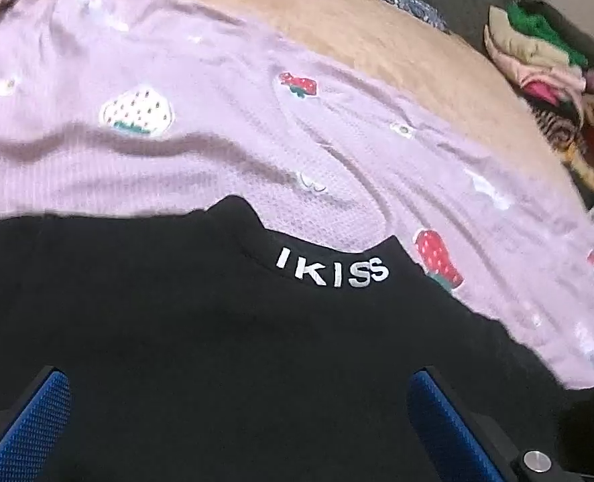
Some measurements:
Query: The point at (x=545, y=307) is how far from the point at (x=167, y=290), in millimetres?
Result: Best guess: 422 mm.
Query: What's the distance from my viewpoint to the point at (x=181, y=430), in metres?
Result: Roughly 0.172 m.
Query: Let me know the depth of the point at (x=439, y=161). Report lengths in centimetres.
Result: It's about 51.4 cm away.
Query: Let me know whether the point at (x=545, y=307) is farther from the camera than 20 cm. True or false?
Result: true
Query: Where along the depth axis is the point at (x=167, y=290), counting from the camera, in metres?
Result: 0.216 m, roughly.
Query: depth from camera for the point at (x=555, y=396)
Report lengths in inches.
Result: The camera is 12.5 in from the point at (x=555, y=396).
